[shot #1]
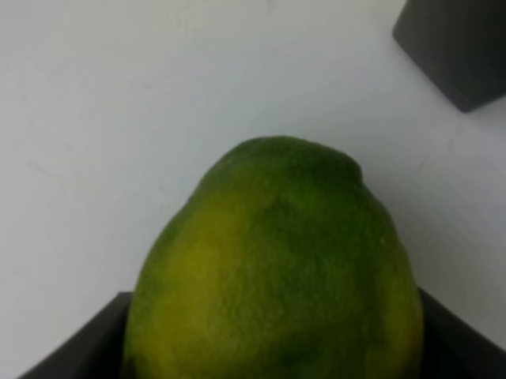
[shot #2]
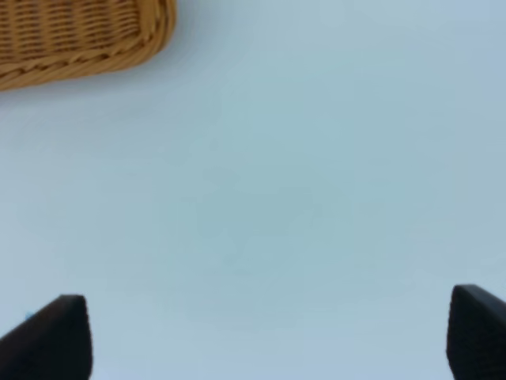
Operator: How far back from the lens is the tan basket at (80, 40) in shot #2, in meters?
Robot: The photo places the tan basket at (80, 40) in shot #2 at a depth of 0.368 m.
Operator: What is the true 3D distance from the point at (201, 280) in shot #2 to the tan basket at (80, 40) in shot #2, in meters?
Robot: The distance from the point at (201, 280) in shot #2 to the tan basket at (80, 40) in shot #2 is 0.206 m.
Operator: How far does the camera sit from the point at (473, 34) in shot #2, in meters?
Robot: The point at (473, 34) in shot #2 lies at roughly 0.401 m from the camera.
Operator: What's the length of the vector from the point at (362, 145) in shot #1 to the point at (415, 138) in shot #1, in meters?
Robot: The point at (415, 138) in shot #1 lies at a distance from the point at (362, 145) in shot #1 of about 0.017 m.
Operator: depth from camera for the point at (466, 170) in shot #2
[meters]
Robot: Relative to the camera, the point at (466, 170) in shot #2 sits at a depth of 0.386 m.
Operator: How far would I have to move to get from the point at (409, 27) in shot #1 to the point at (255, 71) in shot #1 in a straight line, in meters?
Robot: The actual distance between the point at (409, 27) in shot #1 and the point at (255, 71) in shot #1 is close to 0.049 m.
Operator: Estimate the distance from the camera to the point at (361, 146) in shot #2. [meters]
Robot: From the lens, the point at (361, 146) in shot #2 is about 0.387 m away.
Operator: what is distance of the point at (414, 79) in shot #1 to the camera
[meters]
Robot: The distance from the camera to the point at (414, 79) in shot #1 comes out to 0.153 m.
